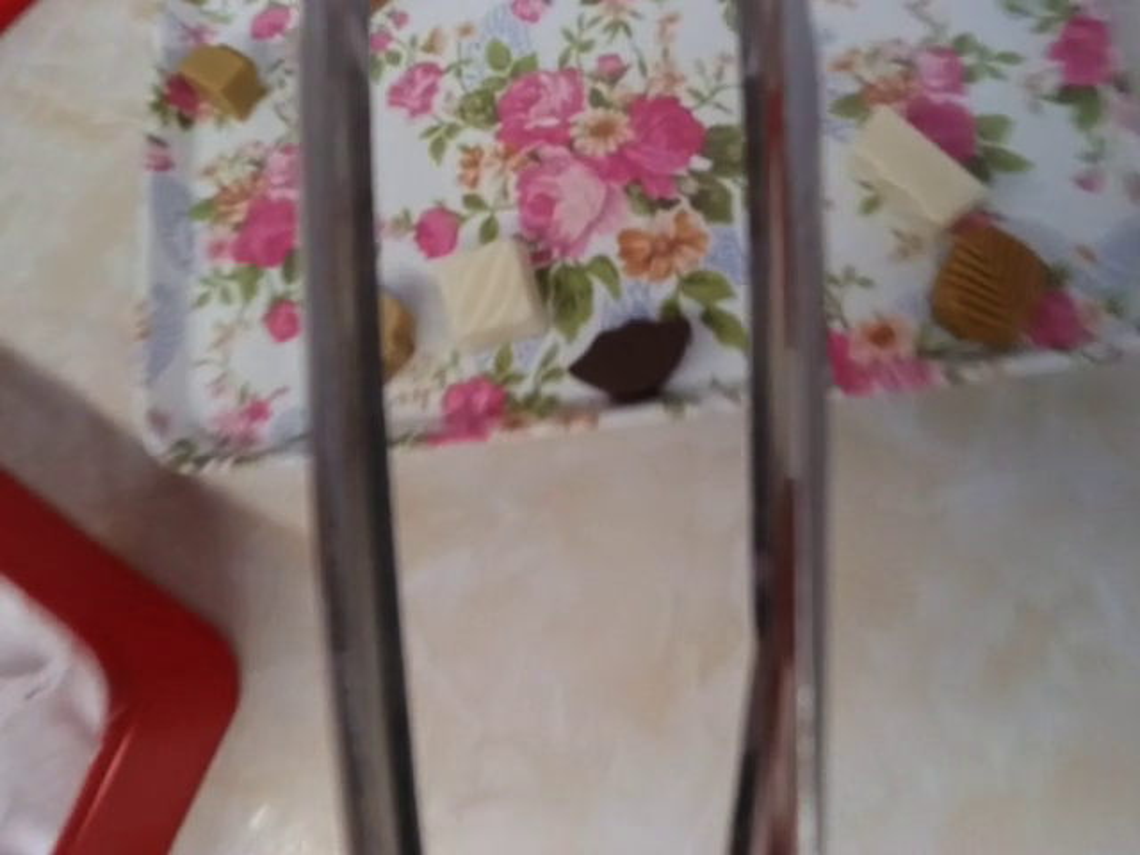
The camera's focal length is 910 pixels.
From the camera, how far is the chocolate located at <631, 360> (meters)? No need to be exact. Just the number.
0.23

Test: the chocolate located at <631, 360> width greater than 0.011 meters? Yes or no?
Yes

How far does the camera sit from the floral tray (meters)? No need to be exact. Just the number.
0.26

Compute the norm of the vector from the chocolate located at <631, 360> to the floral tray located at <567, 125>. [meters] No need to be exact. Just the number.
0.08

